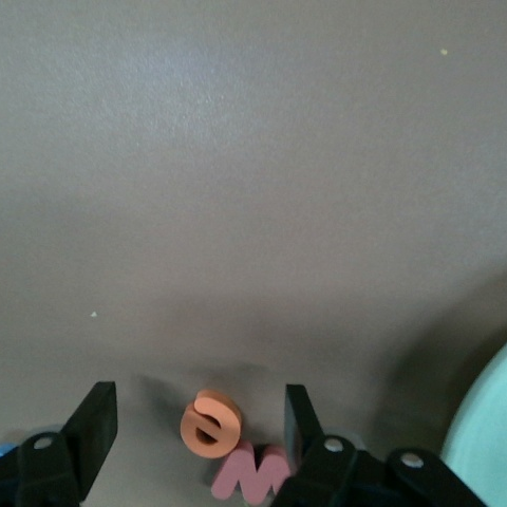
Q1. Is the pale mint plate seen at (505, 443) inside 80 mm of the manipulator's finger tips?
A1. No.

